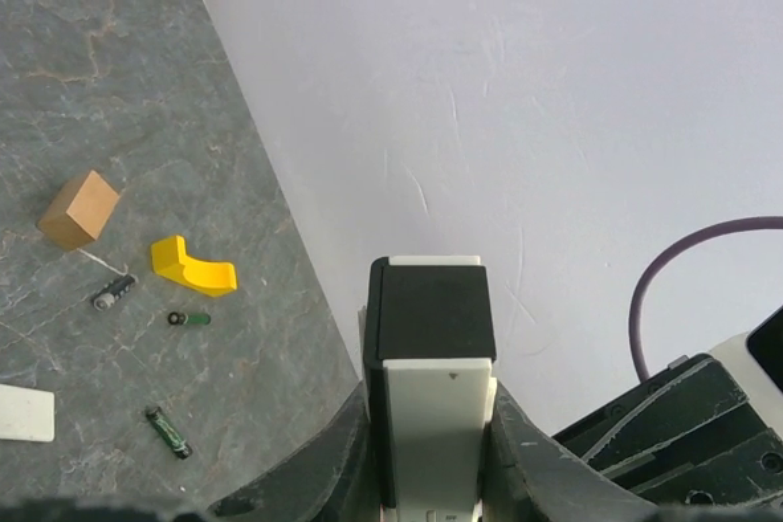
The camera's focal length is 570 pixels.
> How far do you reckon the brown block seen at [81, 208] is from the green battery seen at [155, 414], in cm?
Close to 14.4 centimeters.
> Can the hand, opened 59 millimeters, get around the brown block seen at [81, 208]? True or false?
true
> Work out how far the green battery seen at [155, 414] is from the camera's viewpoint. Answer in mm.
The camera is 395 millimeters from the green battery seen at [155, 414].
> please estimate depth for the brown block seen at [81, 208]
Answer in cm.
The depth is 36.1 centimeters.
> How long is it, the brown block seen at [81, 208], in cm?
Around 5.3 centimeters, longest side.
